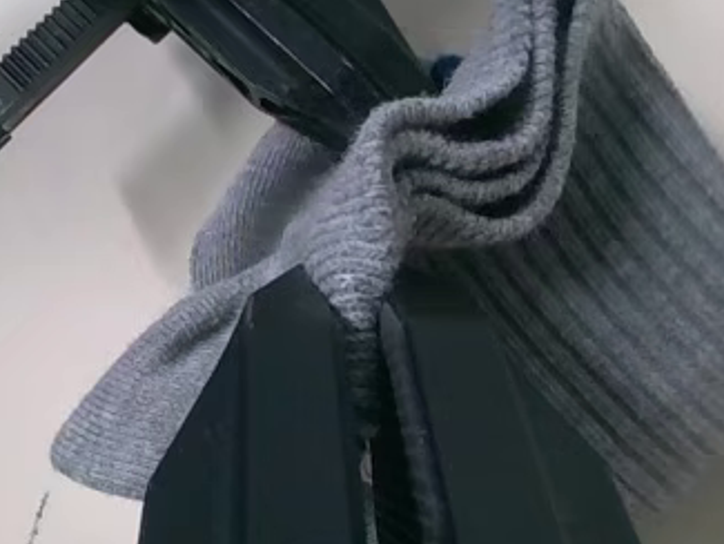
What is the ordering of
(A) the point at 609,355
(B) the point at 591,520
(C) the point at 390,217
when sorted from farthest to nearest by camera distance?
(A) the point at 609,355
(C) the point at 390,217
(B) the point at 591,520

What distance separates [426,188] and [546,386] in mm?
31

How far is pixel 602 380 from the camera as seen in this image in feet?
0.37

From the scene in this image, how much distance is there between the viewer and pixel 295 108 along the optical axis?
15.4 centimetres

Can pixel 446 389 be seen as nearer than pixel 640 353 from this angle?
Yes

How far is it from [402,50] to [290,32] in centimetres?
2.0

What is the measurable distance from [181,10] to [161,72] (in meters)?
0.09

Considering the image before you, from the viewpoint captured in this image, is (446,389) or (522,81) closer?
(446,389)

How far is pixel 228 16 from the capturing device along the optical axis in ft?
0.51

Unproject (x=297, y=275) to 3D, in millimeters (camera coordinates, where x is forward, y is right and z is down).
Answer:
(89, -7, 0)

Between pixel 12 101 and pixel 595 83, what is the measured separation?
12.1cm

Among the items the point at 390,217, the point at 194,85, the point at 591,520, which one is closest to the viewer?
the point at 591,520

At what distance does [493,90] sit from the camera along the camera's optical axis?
0.317 feet

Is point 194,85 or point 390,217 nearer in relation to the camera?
point 390,217

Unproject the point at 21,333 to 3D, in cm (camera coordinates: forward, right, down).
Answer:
(21.9, -8.8, 1.6)

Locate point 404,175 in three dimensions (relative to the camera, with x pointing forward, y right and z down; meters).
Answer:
(0.093, 0.004, -0.010)

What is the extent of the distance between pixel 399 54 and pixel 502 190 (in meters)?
0.07

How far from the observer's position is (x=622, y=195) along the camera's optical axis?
112mm

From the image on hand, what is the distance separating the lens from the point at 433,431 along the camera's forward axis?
0.227 ft

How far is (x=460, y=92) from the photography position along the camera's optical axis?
0.335ft

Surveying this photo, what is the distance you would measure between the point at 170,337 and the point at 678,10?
0.12 meters

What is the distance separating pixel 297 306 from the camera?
8.2 centimetres

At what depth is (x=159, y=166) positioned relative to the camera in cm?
22.3
